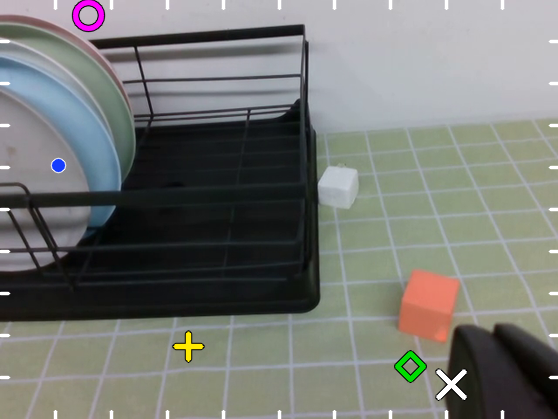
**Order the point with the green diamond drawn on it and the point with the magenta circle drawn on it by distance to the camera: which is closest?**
The point with the green diamond drawn on it is nearer.

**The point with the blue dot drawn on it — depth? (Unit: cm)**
45.3 centimeters, roughly.

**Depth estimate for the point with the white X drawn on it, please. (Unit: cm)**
Around 11.6 centimeters.

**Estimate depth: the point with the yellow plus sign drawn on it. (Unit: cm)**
Close to 41.3 centimeters.

